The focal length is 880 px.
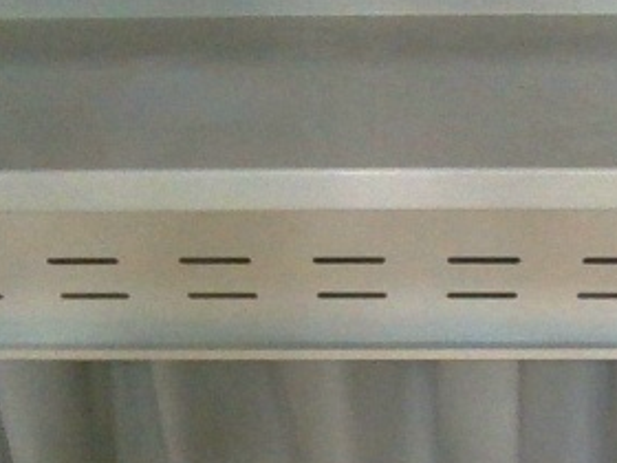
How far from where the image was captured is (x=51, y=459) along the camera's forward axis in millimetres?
753

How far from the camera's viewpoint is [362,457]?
0.747 m

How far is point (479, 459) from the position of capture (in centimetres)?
71.2

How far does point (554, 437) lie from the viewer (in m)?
0.750

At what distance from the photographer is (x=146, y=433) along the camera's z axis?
2.680 feet
